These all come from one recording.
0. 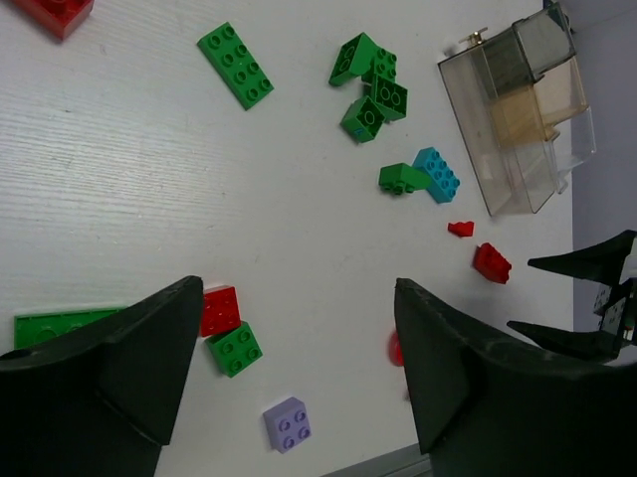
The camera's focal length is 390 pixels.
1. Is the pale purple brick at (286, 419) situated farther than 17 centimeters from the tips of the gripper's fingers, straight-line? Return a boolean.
true
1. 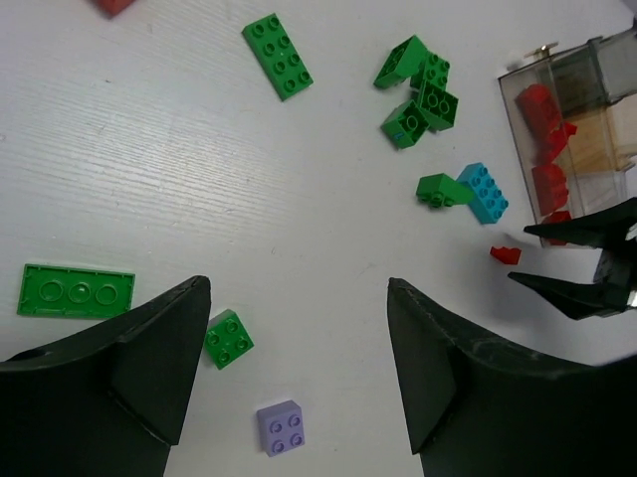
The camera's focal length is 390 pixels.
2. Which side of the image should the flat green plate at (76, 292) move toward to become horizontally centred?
right
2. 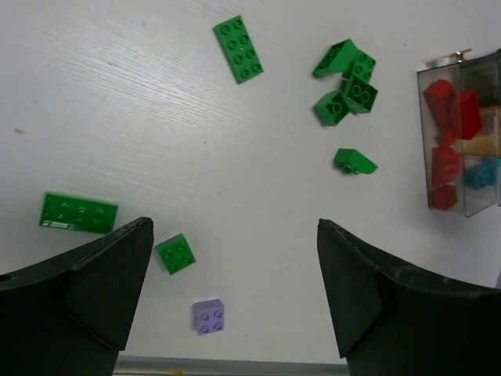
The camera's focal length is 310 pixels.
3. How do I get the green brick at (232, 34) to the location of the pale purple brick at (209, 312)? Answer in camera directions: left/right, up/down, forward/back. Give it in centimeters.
left 2.7 centimeters; down 30.7 centimeters; forward 2.8 centimeters
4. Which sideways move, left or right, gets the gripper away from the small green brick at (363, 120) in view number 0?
left
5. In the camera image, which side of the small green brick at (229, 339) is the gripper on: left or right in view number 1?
right
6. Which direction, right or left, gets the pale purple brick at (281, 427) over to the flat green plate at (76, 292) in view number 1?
left
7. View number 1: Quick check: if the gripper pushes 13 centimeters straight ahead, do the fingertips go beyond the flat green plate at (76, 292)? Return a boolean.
true
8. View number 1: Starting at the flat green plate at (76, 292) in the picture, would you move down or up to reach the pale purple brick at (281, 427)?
down
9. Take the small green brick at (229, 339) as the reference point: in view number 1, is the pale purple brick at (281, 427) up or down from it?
down
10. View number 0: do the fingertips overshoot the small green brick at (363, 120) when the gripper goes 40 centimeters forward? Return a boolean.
true
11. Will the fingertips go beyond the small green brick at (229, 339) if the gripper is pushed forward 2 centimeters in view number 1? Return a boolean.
false
